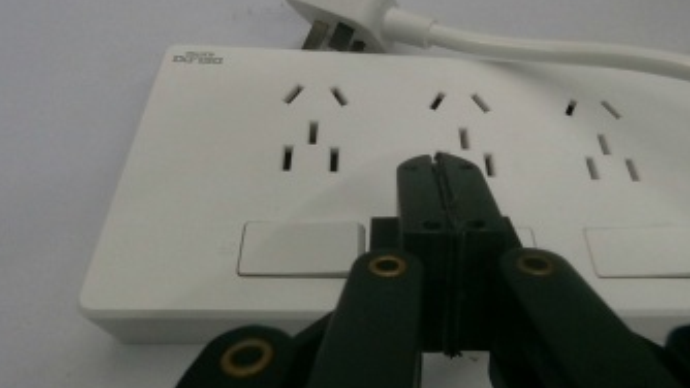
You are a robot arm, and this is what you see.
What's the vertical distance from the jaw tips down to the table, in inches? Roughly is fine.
1in.
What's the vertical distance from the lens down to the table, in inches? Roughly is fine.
5in.
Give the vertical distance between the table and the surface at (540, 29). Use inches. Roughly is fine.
0in.
